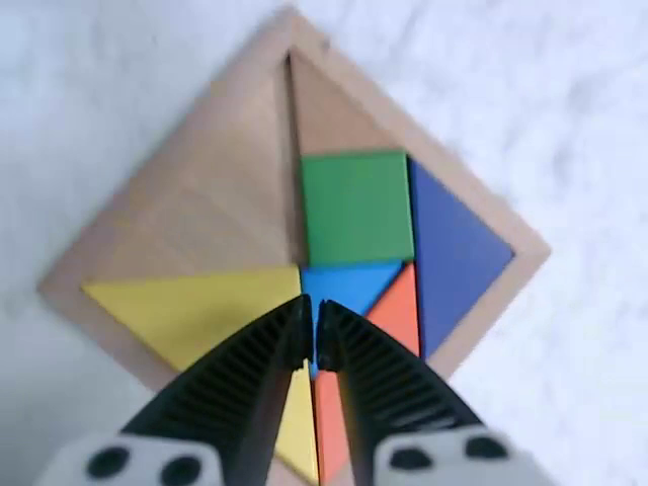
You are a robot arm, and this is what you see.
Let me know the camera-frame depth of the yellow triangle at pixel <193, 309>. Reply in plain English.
About 15.1 centimetres from the camera.
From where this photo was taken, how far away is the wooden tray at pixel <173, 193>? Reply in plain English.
About 15.1 centimetres from the camera.
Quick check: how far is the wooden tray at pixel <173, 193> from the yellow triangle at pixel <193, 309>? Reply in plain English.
Estimated: 3.9 centimetres.
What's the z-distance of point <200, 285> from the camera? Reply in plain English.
Maybe 15.1 centimetres.
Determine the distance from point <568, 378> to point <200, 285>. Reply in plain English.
13.4 centimetres
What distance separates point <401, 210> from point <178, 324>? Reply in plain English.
Somewhere around 8.2 centimetres.
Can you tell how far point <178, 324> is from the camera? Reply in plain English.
It's 15.0 centimetres away.
